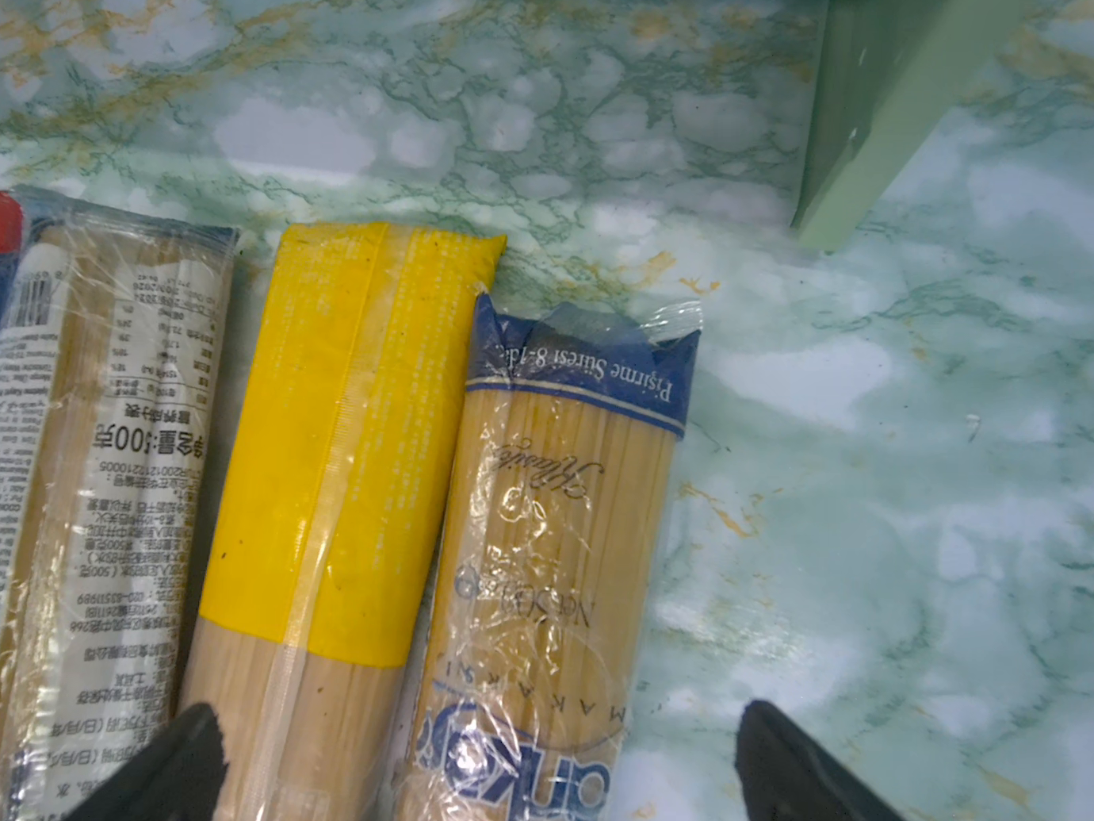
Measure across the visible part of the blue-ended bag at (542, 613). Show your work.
Actual size ≈ 6.2 cm
Edge pixels: (433, 594), (638, 631)
Size in the image = sqrt((638 - 433)^2 + (631 - 594)^2) = 208 px
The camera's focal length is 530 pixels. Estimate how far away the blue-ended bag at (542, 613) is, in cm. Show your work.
Depth = focal length * actual size / size in the image = 530 * 6.2 / 208 = 15.8 cm
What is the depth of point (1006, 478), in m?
0.165
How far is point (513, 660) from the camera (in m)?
0.150
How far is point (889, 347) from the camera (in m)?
0.179
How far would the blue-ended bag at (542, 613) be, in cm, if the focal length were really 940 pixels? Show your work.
Depth = focal length * actual size / size in the image = 940 * 6.2 / 208 = 28.0 cm
